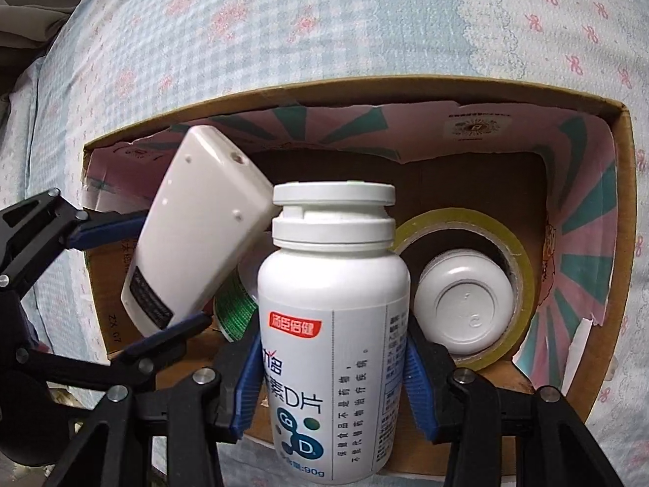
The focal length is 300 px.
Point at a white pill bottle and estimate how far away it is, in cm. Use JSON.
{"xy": [334, 292], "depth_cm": 7.8}
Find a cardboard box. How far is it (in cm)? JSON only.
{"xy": [504, 185], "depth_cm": 15.0}
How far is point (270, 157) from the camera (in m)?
0.191
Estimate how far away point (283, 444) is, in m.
0.089
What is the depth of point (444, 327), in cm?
13.1
